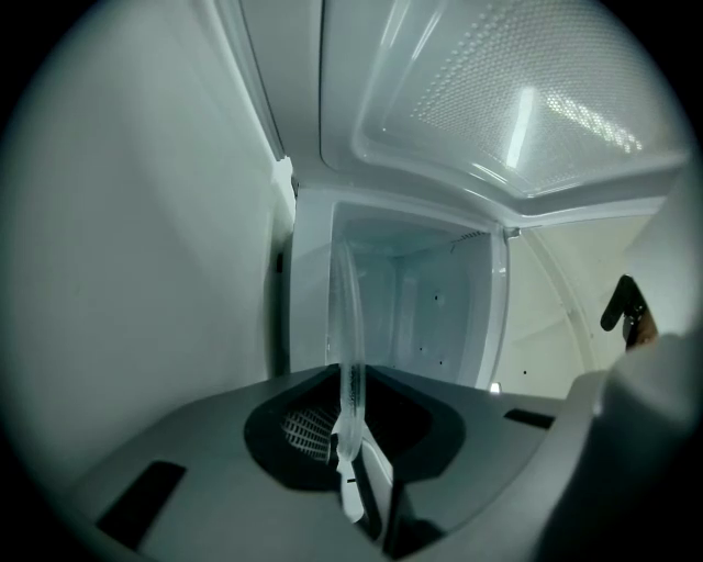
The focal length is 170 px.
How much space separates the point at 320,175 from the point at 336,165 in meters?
0.015

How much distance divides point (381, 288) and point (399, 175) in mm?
312

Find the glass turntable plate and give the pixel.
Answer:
(345, 319)

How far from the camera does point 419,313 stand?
325mm

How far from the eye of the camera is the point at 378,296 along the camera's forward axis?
387 mm

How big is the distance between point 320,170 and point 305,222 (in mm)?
36

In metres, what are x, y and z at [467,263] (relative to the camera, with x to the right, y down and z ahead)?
(0.144, -0.023, 0.181)

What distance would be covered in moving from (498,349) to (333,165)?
24.5 cm

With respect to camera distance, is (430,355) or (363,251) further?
(363,251)

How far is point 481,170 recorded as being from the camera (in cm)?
7.7

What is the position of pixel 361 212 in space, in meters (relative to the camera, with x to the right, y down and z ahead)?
(0.009, -0.059, 0.133)

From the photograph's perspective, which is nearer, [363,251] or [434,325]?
[434,325]

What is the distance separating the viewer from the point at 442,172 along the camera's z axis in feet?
0.275

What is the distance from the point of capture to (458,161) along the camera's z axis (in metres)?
0.075

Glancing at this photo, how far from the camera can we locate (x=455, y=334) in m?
0.205

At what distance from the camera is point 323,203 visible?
11.2 centimetres

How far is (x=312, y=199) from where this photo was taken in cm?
11.0

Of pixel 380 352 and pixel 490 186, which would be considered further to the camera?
pixel 380 352
